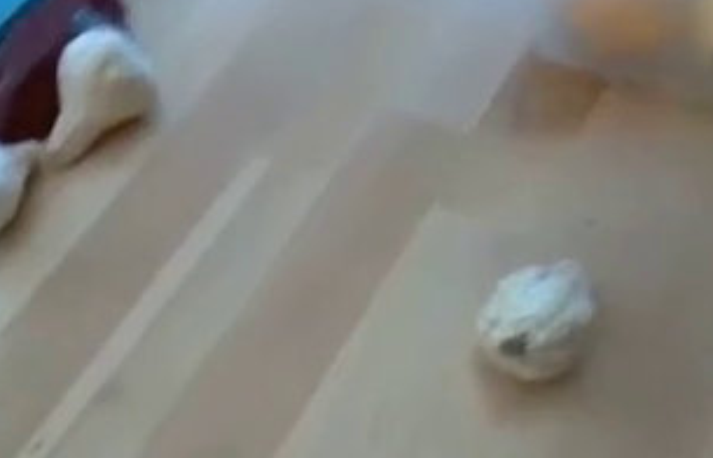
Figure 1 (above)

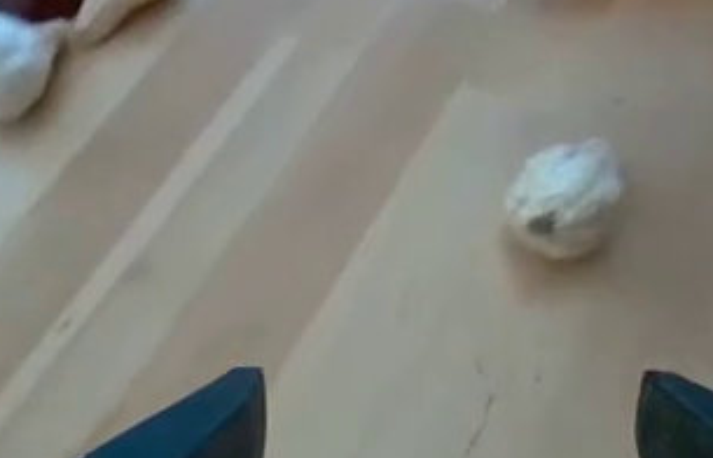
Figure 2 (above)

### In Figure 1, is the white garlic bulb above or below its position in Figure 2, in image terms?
below

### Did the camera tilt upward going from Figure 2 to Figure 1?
yes

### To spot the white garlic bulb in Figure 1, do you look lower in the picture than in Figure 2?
yes

